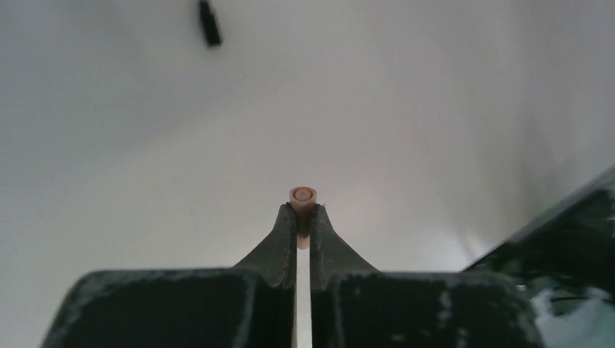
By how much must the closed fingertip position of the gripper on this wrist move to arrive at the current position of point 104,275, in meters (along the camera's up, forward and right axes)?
(0.007, -0.115, -0.021)

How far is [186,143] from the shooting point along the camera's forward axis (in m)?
0.24

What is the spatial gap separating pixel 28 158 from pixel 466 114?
0.37 m

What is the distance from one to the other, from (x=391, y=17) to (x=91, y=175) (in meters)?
0.28

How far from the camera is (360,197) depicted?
0.965 ft

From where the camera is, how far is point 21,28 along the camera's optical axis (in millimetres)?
202

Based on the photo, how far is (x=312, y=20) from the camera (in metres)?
0.26

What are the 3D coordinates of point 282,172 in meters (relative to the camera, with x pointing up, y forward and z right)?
(0.002, 0.269, -0.023)

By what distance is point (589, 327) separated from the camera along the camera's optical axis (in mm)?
419

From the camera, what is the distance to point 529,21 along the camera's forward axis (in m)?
0.33

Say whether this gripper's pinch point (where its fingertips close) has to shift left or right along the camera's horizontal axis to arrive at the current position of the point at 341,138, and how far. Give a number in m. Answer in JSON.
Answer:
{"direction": "right", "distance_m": 0.030}

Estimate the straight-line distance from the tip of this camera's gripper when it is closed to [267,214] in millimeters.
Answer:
126

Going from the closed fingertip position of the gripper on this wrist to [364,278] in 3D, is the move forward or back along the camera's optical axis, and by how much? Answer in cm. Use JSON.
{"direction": "back", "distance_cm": 11.6}

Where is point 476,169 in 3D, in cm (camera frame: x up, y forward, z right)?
(0.6, 33.1, 17.9)

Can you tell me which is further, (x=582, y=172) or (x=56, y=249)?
(x=582, y=172)

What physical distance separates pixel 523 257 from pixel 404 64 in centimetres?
26.4

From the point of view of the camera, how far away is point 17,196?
0.21 m

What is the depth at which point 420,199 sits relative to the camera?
0.32 m

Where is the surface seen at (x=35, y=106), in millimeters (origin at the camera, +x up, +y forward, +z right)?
(47, 210, -186)

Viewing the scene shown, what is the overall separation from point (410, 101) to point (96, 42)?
0.26 meters

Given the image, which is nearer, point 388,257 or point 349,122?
point 349,122

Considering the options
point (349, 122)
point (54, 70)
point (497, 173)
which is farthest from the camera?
point (497, 173)

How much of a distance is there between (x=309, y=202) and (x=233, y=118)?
0.476ft

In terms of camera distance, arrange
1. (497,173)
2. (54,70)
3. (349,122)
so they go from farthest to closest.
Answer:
(497,173), (349,122), (54,70)

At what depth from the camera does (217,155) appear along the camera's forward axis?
0.25m

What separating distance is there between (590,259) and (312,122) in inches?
13.49

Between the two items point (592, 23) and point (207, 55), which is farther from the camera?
point (592, 23)
